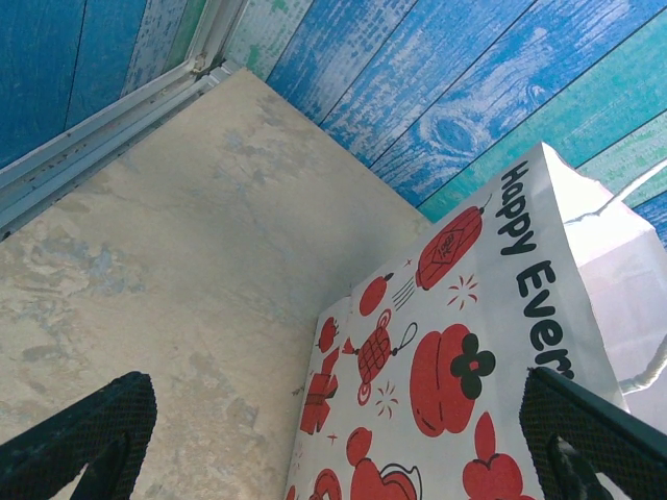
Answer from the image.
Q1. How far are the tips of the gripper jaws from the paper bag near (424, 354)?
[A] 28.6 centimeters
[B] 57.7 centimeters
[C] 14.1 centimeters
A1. C

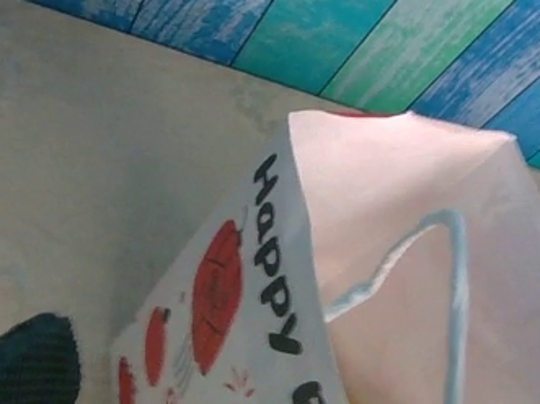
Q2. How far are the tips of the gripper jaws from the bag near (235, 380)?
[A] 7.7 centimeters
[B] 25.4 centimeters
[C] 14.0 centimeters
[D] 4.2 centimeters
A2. C

